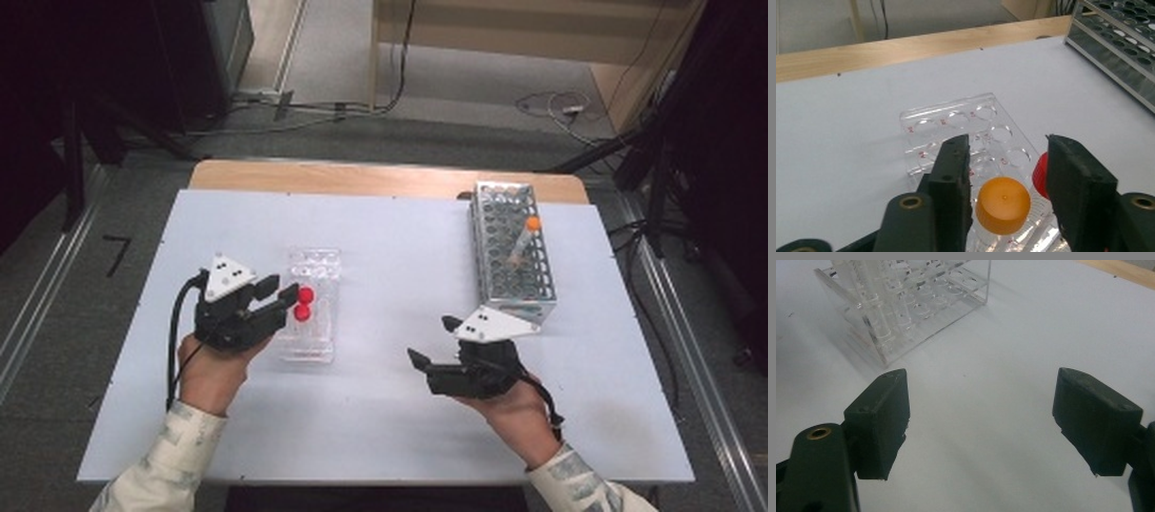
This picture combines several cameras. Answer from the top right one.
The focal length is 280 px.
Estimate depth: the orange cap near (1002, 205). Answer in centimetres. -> Somewhere near 10.6 centimetres.
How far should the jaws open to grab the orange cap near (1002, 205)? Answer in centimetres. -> I'd put it at 1.9 centimetres.
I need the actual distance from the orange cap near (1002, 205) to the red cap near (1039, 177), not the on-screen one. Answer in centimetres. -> It comes to 1.8 centimetres.
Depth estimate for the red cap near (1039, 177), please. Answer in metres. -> Roughly 0.100 metres from the viewpoint.
